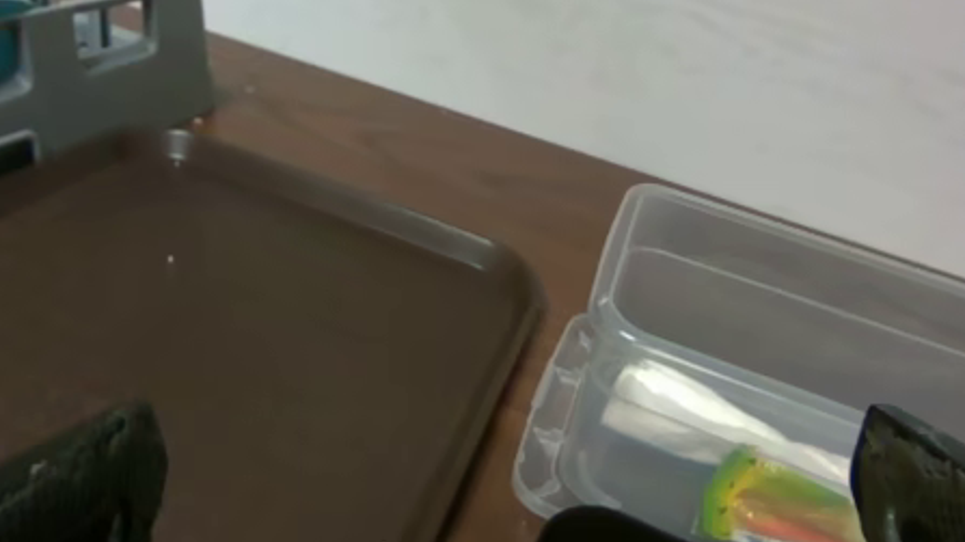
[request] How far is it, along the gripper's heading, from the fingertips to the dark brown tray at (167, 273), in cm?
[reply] 24.4 centimeters
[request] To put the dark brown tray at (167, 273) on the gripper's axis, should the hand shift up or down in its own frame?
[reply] down
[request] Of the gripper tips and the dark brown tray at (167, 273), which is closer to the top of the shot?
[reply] the dark brown tray at (167, 273)
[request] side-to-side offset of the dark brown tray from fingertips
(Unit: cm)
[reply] 17.4 centimeters left
